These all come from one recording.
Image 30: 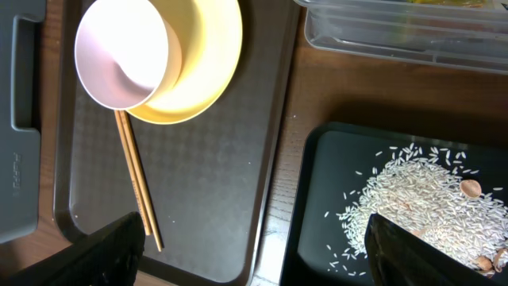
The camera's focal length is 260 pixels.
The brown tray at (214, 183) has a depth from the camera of 300 mm.
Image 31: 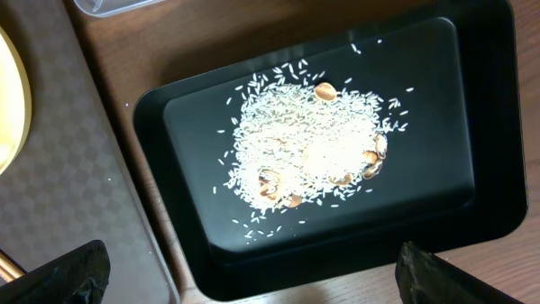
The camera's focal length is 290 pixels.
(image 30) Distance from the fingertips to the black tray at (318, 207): 190 mm.
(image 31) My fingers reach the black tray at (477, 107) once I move 182 mm right, 14 mm up and 159 mm forward.
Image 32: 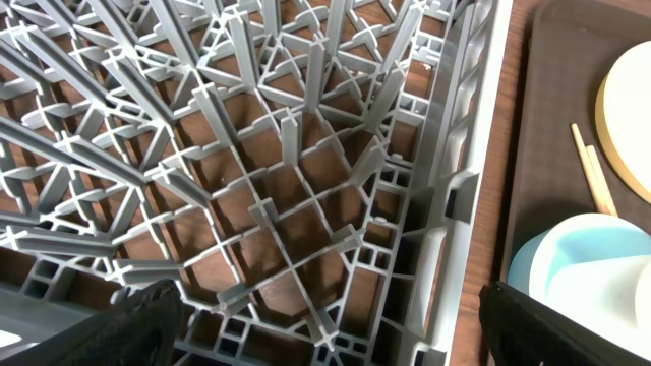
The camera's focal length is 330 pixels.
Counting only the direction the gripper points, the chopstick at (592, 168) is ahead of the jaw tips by 204 mm.
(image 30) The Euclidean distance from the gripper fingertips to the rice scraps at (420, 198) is 209 mm.
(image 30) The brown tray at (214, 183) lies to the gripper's left.
